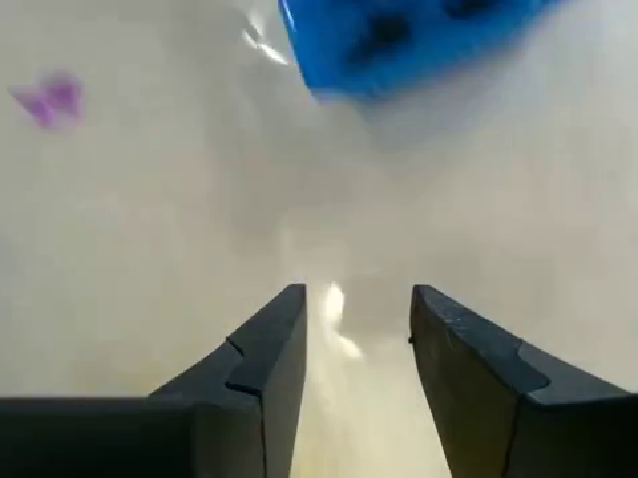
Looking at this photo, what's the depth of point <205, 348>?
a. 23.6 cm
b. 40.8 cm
a
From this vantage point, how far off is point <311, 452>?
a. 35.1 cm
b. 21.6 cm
b
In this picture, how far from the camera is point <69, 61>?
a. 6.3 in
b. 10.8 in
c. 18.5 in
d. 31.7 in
b
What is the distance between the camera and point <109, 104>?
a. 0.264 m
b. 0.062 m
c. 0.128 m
a
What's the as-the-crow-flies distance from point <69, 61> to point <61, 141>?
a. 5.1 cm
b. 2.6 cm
a
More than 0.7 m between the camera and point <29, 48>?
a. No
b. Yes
a
